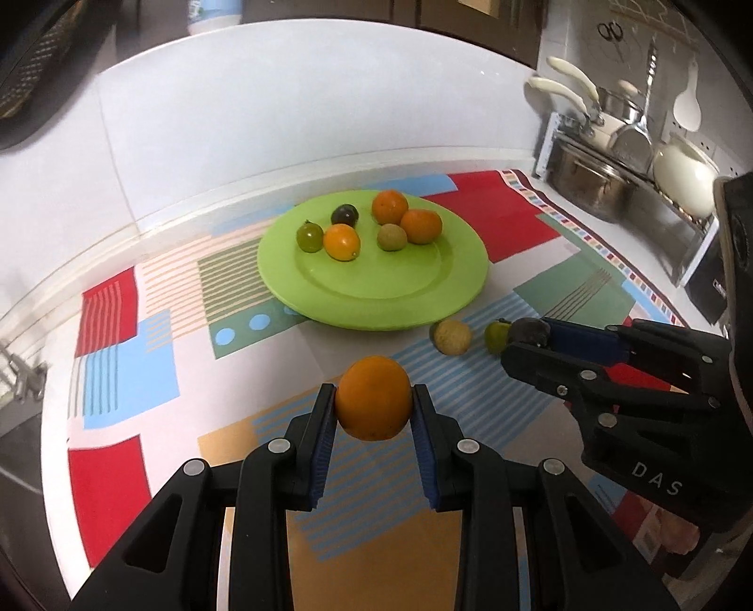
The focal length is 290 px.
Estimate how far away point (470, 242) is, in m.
0.274
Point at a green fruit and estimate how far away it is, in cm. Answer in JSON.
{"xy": [309, 236], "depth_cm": 25.6}
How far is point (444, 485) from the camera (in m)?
0.066
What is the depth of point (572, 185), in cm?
42.5
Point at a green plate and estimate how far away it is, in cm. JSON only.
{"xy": [409, 287], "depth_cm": 24.5}
